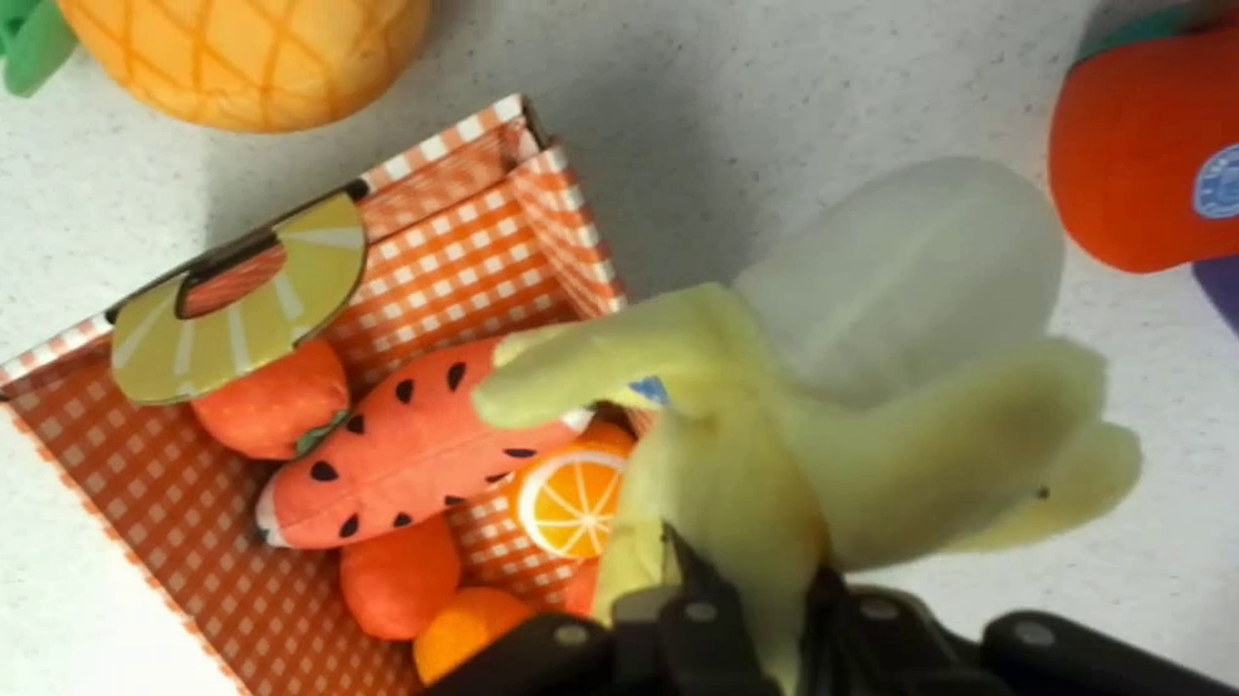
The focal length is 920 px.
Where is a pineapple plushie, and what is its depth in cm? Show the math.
Position in the image: (241, 64)
Opposite edges: (102, 65), (405, 65)
Span in pixels = 405 - 102 = 303 px
Physical span: about 8.3 cm
Depth = focal length * physical span / span in pixels = 920 * 8.3 / 303 = 25.2 cm
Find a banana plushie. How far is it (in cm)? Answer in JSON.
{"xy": [812, 466], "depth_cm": 16.5}
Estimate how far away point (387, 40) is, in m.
0.252
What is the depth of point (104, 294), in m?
0.355
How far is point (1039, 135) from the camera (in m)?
0.319
